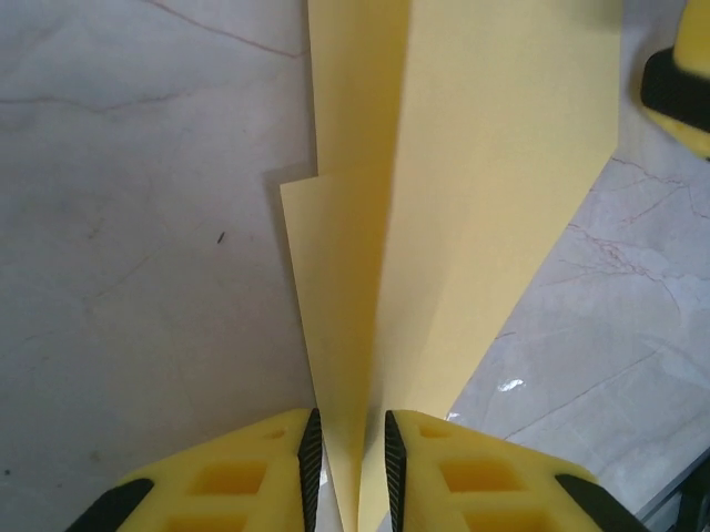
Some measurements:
Question: How much distance separates the camera from pixel (236,245)?
Answer: 3.1 in

Question: camera to pixel (610,418) longer than camera to pixel (421,102)? (Y/N)
Answer: Y

Question: Measure how far pixel (610,418) and pixel (286,303) are from each other.
Answer: 6.2 in

Question: Ranking pixel (290,83) and pixel (369,442) by distance from the camera, which comes out farther?
Answer: pixel (369,442)

Question: Work out how far pixel (286,303) is from the camera's viewpoint.
Answer: 3.4 in

Question: How long would a straight line from pixel (290,83) to pixel (304,185) be?
Answer: 0.7 in

Question: What depth would a depth sensor at the camera report for pixel (304,185)?
Answer: 3.2 in

